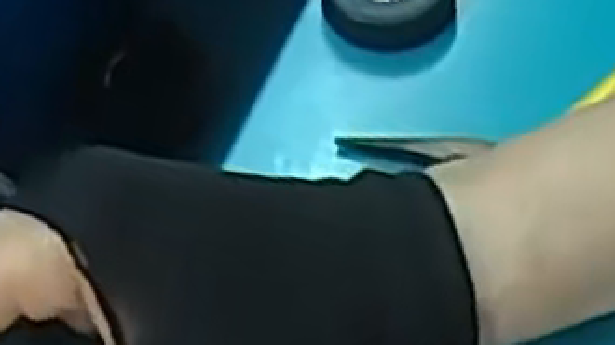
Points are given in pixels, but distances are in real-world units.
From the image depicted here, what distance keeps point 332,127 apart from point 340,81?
19 mm

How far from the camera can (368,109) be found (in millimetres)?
393

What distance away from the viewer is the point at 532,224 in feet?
0.971

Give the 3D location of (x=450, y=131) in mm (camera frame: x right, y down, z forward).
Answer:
(38, -11, 387)

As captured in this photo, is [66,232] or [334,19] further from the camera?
[334,19]

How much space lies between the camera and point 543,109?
0.397 metres

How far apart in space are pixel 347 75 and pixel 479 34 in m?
0.039

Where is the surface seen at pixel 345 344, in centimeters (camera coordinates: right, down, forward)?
(0.7, 3.4, 28.2)

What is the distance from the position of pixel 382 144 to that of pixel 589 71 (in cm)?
6.8

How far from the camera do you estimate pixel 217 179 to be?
1.002ft

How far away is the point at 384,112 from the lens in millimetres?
393

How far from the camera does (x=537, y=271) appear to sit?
11.61 inches

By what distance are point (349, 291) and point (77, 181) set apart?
0.195 ft

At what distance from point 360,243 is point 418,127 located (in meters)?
0.100

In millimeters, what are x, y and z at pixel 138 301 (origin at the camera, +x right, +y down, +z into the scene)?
(-33, 25, 275)

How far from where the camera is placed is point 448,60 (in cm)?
40.2

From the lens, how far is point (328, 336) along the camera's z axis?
0.281 metres

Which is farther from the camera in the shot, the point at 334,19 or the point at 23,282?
the point at 334,19

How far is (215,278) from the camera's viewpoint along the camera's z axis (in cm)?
28.1

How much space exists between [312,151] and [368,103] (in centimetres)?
2.2
